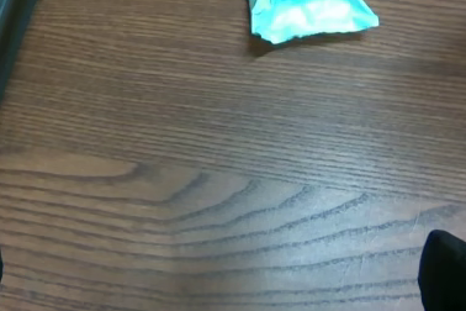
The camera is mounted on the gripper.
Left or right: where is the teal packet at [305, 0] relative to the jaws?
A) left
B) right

B) right

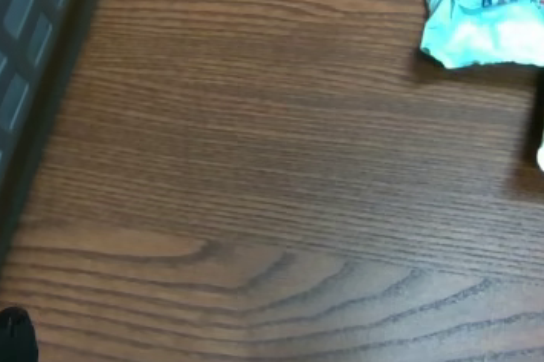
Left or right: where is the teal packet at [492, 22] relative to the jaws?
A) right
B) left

A) right

